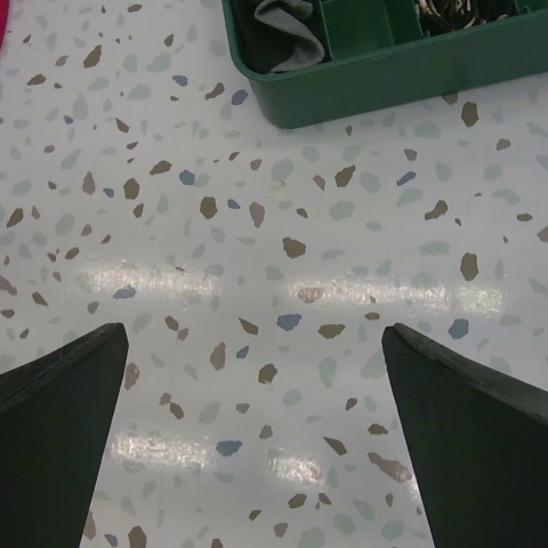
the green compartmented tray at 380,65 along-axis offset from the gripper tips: 21.0 cm
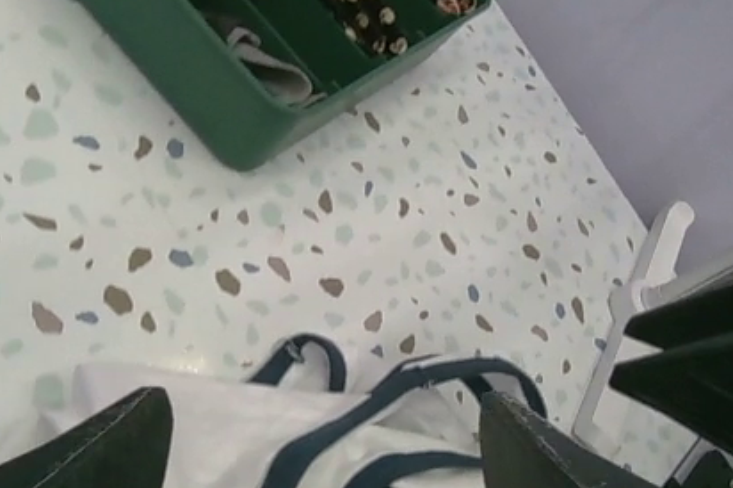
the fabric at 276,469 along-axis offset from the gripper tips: 6.6 cm
